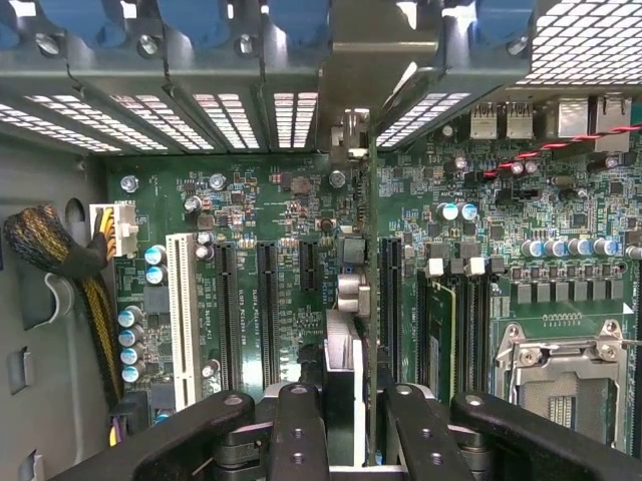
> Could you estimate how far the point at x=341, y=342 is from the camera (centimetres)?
around 12.7 cm
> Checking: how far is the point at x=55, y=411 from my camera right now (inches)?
around 6.1 in
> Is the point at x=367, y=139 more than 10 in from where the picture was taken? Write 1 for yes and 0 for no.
0
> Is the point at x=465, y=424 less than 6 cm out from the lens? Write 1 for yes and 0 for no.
0
